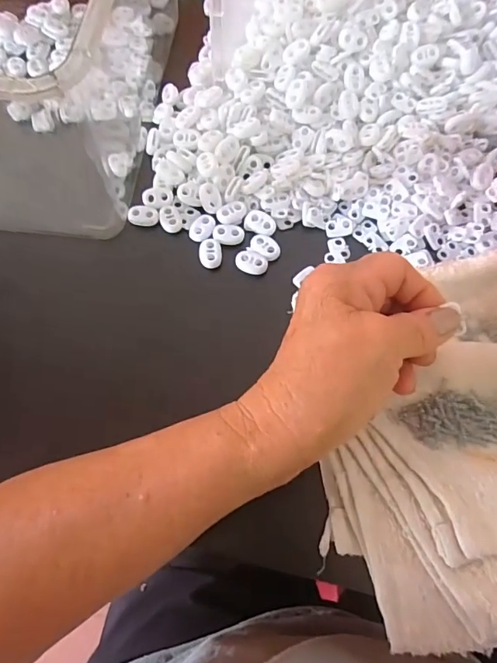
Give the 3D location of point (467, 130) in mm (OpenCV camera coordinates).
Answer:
(166, -152, 350)

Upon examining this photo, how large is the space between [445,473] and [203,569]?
24.9 cm

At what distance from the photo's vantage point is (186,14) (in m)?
0.419

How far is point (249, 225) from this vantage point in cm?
33.2

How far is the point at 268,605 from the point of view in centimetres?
39.9

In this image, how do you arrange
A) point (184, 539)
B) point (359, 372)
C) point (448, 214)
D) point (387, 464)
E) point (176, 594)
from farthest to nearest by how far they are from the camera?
point (176, 594) → point (448, 214) → point (387, 464) → point (184, 539) → point (359, 372)

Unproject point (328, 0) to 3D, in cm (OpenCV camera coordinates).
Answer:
(6.1, -25.4, 35.4)

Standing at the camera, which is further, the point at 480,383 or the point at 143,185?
the point at 143,185

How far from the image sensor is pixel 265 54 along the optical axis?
14.09 inches

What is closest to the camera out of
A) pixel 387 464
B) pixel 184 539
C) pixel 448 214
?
pixel 184 539

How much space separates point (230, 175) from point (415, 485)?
0.792ft

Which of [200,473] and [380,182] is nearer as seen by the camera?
[200,473]

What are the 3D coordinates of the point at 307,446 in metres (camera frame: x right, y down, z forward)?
(0.026, 0.051, 0.202)

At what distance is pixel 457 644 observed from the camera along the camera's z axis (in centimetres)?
23.2

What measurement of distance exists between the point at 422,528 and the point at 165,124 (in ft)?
1.084

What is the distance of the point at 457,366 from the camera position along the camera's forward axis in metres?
0.271

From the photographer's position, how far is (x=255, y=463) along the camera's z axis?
0.663 feet

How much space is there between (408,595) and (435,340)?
132 mm

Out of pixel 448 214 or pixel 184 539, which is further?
pixel 448 214

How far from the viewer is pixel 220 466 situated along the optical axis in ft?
0.654

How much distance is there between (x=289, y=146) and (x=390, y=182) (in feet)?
0.266

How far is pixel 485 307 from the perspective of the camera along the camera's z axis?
0.290 meters

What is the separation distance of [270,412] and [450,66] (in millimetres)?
325
